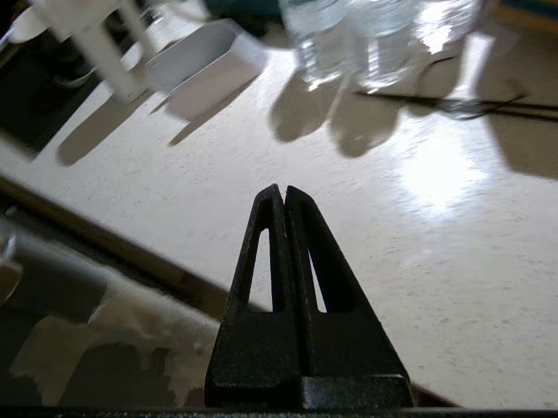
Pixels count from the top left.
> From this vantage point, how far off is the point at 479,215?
Approximately 0.366 m
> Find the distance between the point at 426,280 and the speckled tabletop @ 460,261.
Approximately 0.035 m
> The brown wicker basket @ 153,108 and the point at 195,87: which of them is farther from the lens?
Not in view
